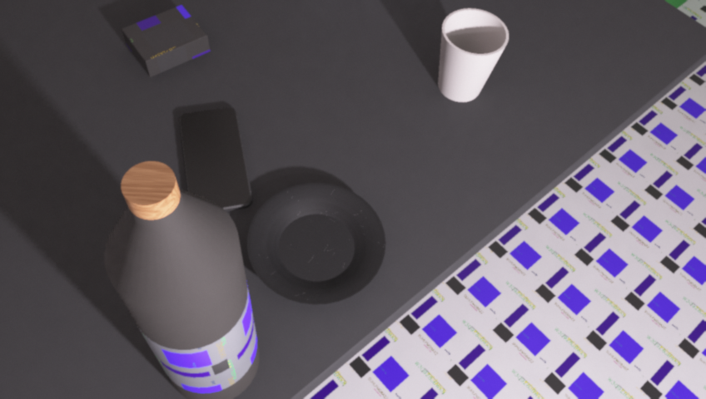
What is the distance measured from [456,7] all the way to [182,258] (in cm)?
66.2

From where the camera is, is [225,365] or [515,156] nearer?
[225,365]

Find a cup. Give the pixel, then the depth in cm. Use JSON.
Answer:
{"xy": [471, 37], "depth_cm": 80.6}

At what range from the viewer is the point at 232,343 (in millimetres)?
500

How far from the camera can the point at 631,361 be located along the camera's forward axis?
1430 millimetres

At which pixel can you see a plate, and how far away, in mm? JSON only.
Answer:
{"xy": [316, 243], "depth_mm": 694}

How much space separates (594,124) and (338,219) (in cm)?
36.2

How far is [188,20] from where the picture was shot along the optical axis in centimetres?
82.8

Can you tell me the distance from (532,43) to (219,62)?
0.43 meters

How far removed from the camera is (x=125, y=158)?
0.74 m

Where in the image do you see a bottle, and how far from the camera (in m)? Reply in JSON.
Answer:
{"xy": [184, 283], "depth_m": 0.397}

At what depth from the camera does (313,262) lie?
0.68 metres

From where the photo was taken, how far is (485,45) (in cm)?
80.2

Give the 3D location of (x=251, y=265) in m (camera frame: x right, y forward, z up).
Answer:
(-0.108, 0.679, -0.070)

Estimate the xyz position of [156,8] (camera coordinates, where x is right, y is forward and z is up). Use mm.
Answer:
(-270, 876, 262)

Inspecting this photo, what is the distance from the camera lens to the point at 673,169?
1727mm

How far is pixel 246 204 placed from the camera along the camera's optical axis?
71.0 cm

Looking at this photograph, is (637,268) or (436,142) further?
(637,268)

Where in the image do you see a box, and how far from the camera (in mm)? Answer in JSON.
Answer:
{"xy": [166, 40], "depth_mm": 806}

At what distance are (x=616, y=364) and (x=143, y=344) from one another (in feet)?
3.76

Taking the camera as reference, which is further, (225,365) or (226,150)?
(226,150)
